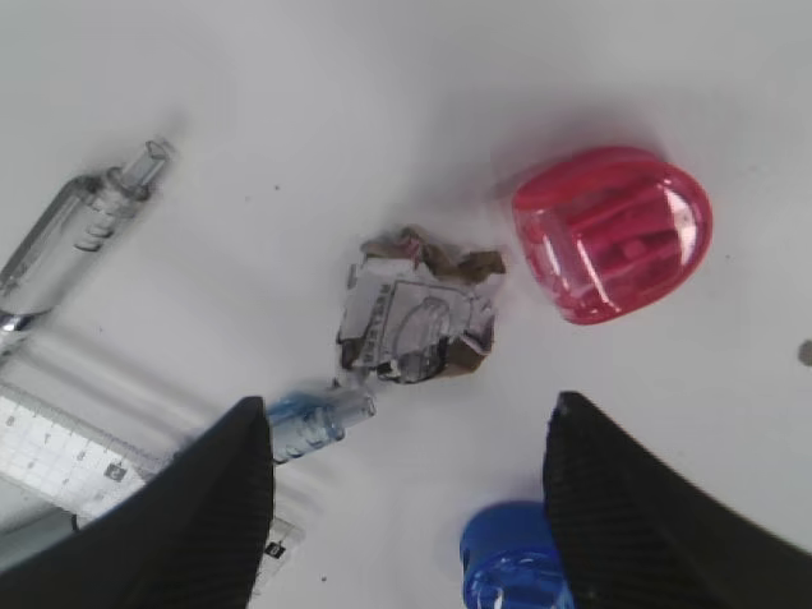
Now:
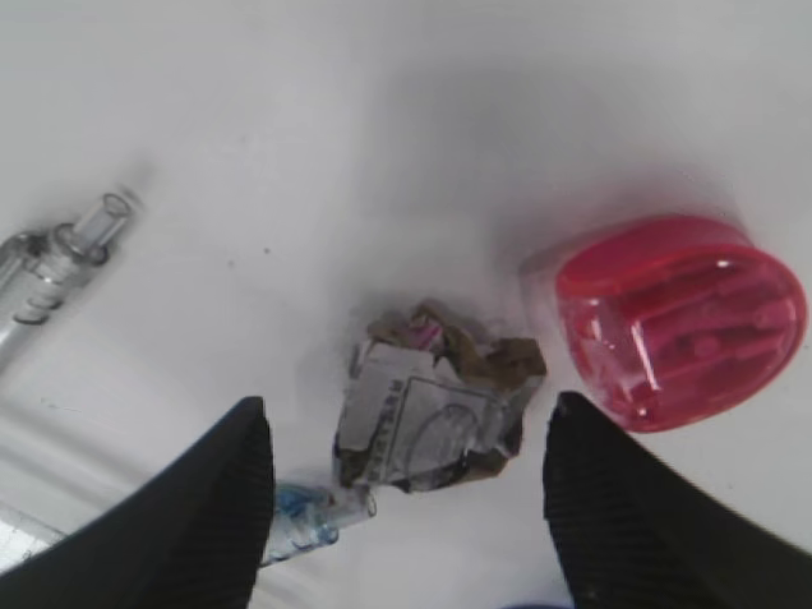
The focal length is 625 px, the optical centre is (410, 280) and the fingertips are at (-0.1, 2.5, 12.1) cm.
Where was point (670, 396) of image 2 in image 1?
[609, 292]
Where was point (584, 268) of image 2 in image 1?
[533, 188]
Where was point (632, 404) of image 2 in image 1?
[578, 299]
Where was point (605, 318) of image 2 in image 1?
[553, 229]
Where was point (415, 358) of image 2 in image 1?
[399, 265]
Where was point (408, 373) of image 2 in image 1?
[394, 278]
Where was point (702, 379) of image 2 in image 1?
[633, 277]
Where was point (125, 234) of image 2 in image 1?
[164, 175]
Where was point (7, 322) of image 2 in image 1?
[69, 249]
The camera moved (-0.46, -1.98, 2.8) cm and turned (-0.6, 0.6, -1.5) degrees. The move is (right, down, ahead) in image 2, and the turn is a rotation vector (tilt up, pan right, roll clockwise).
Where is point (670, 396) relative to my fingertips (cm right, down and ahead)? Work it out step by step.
Match in image 1: (609, 292)
Lens distortion: small
With the camera's turn undone = (609, 292) rotated by (0.6, -0.6, 1.5) degrees = (601, 291)
Parallax in y = 291 − 396 = -105 px
Pixels from centre = 291 − 280 = 11 px
Depth = (focal length × move down − pixels from centre × move ahead) ÷ parallax = (625 × (-1.98) − 11 × 2.8) ÷ (-105) = (-1237.5 − 30.8) ÷ (-105) = -1268.3 ÷ (-105) = 12.1 cm
Right of the camera = (x − centre x) × depth ÷ focal length = (670 − 410) × 12.1 ÷ 625 = 5.0 cm
Down from the camera = (y − centre y) × depth ÷ focal length = (396 − 280) × 12.1 ÷ 625 = 2.2 cm
From the fingertips = (right, down, depth) − fingertips = (5.0, 2.2, 12.1) − (-0.1, 2.5, 12.1) = (5.1, -0.3, 0.0) cm
Between the fingers? no
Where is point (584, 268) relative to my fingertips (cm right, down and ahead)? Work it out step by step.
Match in image 1: (533, 188)
Lens distortion: small
With the camera's turn undone = (533, 188) rotated by (0.6, -0.6, 1.5) degrees = (529, 185)
Parallax in y = 185 − 268 = -83 px
Pixels from centre = 185 − 280 = -95 px
Depth = (focal length × move down − pixels from centre × move ahead) ÷ parallax = (625 × (-1.98) − (-95) × 2.8) ÷ (-83) = (-1237.5 − (-266)) ÷ (-83) = -971.5 ÷ (-83) = 11.7 cm
Right of the camera = (x − centre x) × depth ÷ focal length = (584 − 410) × 11.7 ÷ 625 = 3.3 cm
Down from the camera = (y − centre y) × depth ÷ focal length = (268 − 280) × 11.7 ÷ 625 = -0.2 cm
From the fingertips = (right, down, depth) − fingertips = (3.3, -0.2, 11.7) − (-0.1, 2.5, 12.1) = (3.4, -2.7, -0.4) cm
Between the fingers? no
